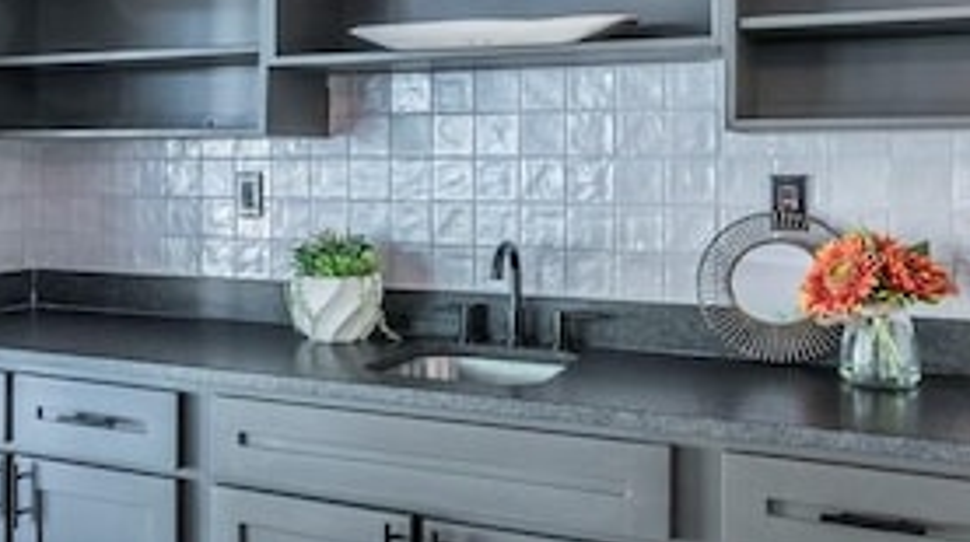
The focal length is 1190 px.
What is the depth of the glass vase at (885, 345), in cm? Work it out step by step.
Edges: (839, 350), (920, 350)
Real span ~ 14.4 cm
Span in pixels = 920 - 839 = 81 px
Distance = focal length * real span / span in pixels = 1190 * 14.4 / 81 = 211.6 cm
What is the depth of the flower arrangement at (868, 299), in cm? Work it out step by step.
Edges: (877, 231), (877, 390)
Real span ~ 28.0 cm
Span in pixels = 390 - 231 = 159 px
Distance = focal length * real span / span in pixels = 1190 * 28.0 / 159 = 209.6 cm
